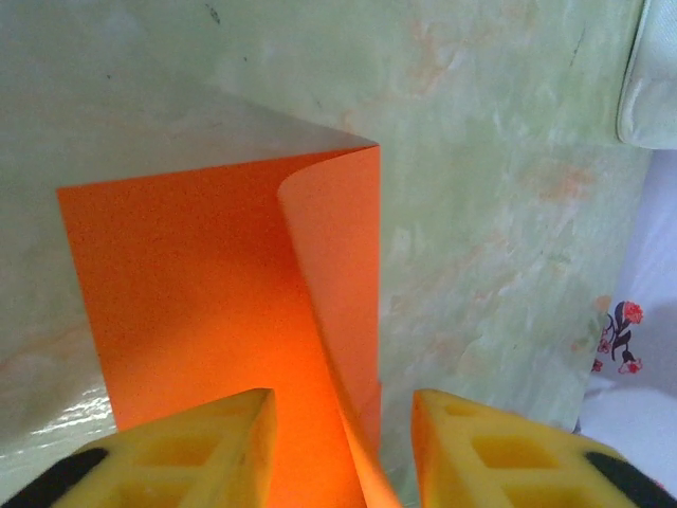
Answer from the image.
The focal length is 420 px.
I'm wondering how far the rounded white box seen at (654, 74) is from the point at (240, 261).
[A] 9.1 inches
[B] 15.3 inches
[C] 5.4 inches
[D] 25.8 inches
[B]
Depth reading at the point at (32, 412)?
[A] 2.0 inches
[B] 3.4 inches
[C] 1.1 inches
[D] 6.0 inches
[B]
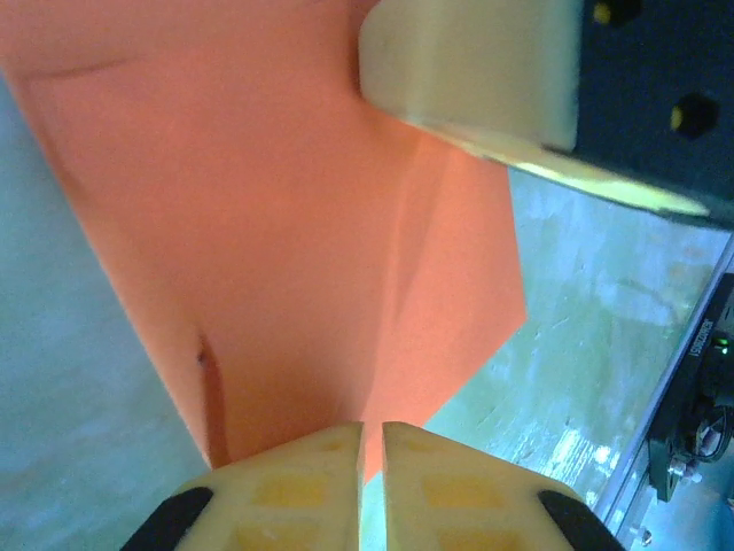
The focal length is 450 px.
I'm wondering how far the point at (125, 352) is from the paper seen at (287, 230).
[A] 1.2 inches
[B] 2.2 inches
[C] 3.8 inches
[A]
Depth reading at the paper seen at (287, 230)?
[A] 3.1 inches
[B] 1.6 inches
[C] 6.0 inches
[D] 11.6 inches
[A]
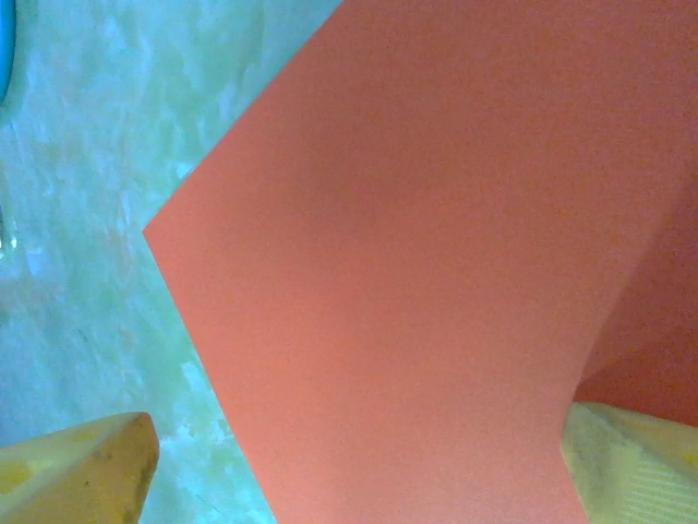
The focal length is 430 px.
I'm wondering how far the sheet seen at (414, 273) is from the point at (492, 437).
[A] 1.8 inches
[B] 0.9 inches
[A]
Depth reading at the point at (275, 34)?
[A] 9.8 inches
[B] 4.6 inches
[B]
